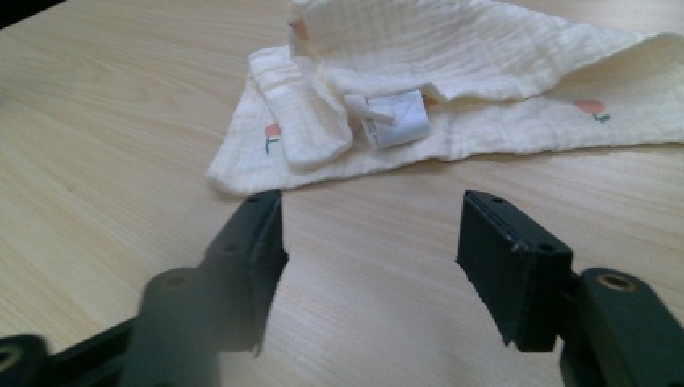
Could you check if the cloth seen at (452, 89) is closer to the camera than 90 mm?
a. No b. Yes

a. No

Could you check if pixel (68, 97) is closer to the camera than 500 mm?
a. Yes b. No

a. Yes

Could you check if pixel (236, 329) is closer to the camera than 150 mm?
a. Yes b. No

a. Yes

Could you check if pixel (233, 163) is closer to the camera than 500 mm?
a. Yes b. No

a. Yes

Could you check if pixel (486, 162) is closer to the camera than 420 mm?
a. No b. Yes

b. Yes

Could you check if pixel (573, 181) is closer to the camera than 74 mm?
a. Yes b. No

b. No

